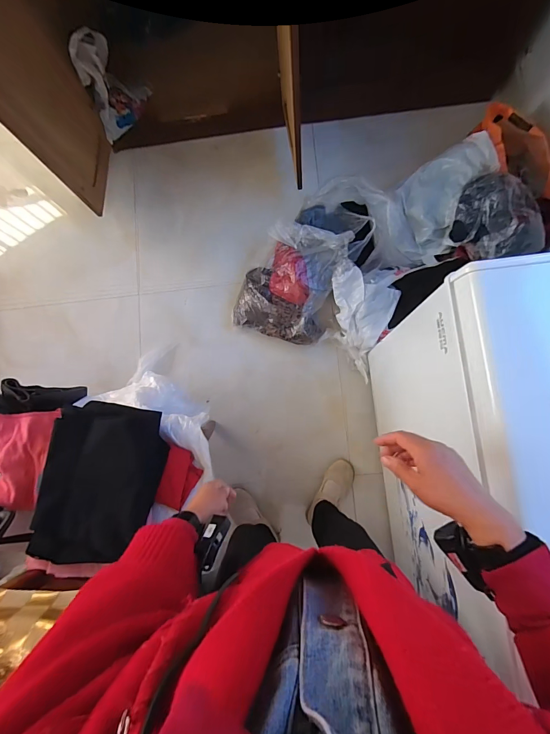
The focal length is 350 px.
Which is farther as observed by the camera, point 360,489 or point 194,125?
point 194,125

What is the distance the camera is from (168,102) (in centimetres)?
138.7

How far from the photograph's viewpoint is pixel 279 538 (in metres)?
1.265

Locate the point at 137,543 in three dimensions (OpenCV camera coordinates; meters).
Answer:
(-0.190, 0.243, 0.490)

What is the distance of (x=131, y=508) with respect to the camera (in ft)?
2.660

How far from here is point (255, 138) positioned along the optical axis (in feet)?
4.721

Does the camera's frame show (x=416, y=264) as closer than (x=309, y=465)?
Yes

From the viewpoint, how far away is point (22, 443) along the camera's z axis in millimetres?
953

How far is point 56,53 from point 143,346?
0.949m

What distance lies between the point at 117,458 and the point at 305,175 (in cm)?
121.9

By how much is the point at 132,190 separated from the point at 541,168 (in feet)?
4.998

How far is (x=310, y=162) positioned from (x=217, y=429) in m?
1.121

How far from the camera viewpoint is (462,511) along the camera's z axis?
15.35 inches

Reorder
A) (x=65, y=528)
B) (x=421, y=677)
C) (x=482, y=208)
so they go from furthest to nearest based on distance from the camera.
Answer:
(x=482, y=208) → (x=65, y=528) → (x=421, y=677)

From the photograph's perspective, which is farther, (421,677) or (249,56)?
(249,56)

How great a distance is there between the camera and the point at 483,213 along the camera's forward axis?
1.039 metres

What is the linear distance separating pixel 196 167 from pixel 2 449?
4.163 feet

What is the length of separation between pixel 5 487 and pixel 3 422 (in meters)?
0.172

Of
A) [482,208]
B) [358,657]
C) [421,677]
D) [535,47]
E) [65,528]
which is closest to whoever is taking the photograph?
[421,677]

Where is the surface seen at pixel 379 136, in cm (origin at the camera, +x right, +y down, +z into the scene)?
(43.3, -95.6, 146.9)

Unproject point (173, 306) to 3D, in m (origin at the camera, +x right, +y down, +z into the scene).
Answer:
(-0.396, -0.237, 1.391)

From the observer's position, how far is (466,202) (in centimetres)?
108.5

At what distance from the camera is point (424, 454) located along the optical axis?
42.9 centimetres
